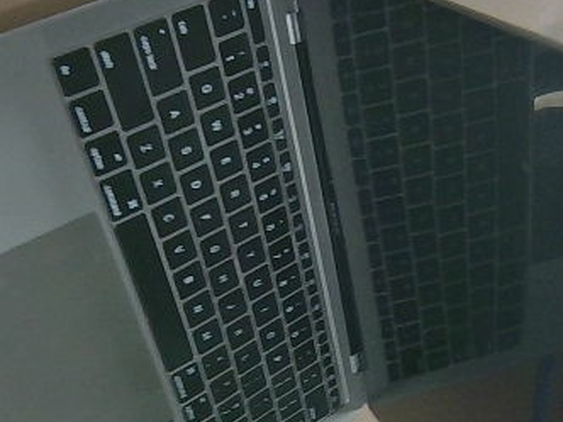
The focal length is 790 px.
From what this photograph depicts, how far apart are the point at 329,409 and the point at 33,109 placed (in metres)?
0.277

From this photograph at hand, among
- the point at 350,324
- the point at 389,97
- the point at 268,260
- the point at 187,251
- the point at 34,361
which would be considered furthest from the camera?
the point at 350,324

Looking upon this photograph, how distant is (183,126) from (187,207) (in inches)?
1.64

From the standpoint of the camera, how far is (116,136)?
35.4 cm

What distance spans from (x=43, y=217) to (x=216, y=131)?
0.091 metres

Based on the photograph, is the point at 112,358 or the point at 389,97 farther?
the point at 112,358

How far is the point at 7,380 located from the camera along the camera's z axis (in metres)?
0.367

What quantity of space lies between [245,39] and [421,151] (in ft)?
0.358

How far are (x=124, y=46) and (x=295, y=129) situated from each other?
0.105 meters

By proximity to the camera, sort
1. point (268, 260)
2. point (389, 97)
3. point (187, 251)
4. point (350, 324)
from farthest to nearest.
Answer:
point (350, 324), point (268, 260), point (187, 251), point (389, 97)

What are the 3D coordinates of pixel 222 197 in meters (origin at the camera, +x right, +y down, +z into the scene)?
(-0.029, -0.007, 0.398)

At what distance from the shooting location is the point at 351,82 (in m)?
0.362

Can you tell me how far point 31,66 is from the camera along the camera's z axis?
325 millimetres

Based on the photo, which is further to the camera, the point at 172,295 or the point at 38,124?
the point at 172,295

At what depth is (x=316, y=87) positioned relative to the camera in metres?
0.402

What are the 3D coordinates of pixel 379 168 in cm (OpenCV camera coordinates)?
(4.6, -2.0, 36.8)

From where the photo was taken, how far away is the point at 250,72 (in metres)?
0.383

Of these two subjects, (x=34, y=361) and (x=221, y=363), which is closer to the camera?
(x=34, y=361)

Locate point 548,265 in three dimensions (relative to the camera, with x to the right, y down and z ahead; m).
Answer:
(0.090, 0.018, 0.262)

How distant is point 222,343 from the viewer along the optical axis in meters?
0.432

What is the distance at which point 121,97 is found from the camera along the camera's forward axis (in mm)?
349

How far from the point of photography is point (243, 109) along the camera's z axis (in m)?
0.387

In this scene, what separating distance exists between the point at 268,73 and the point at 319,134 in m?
0.047
